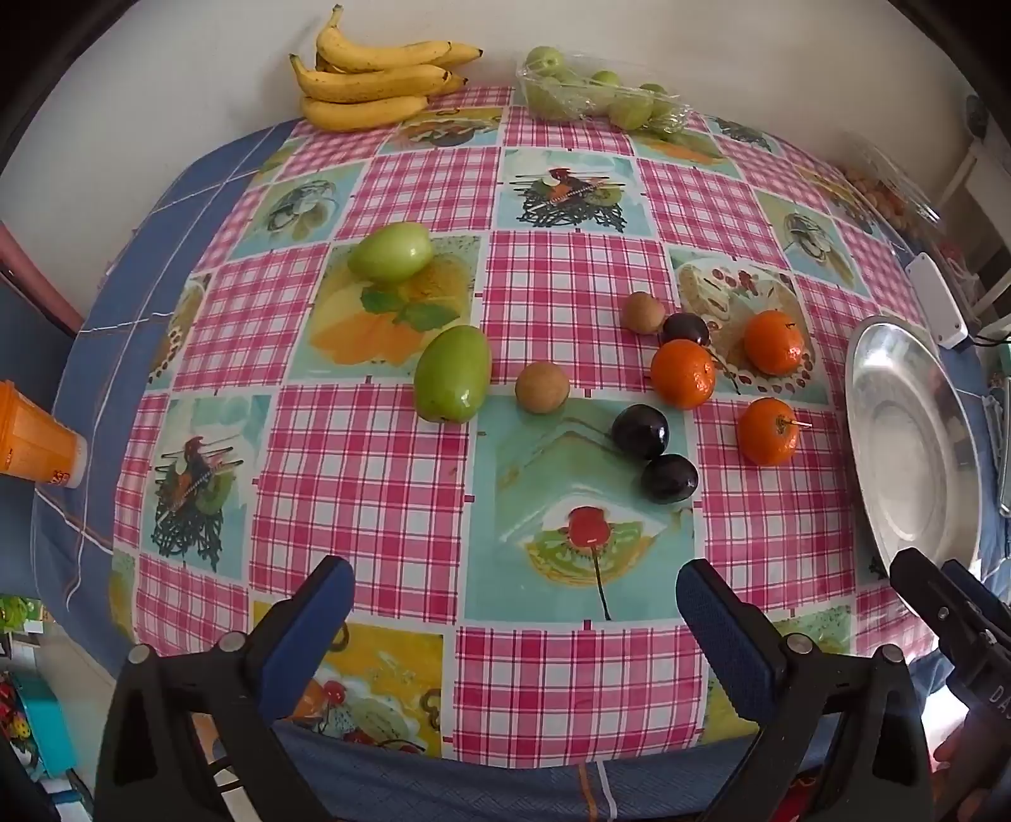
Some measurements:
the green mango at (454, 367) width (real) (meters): 0.04
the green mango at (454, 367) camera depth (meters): 0.17
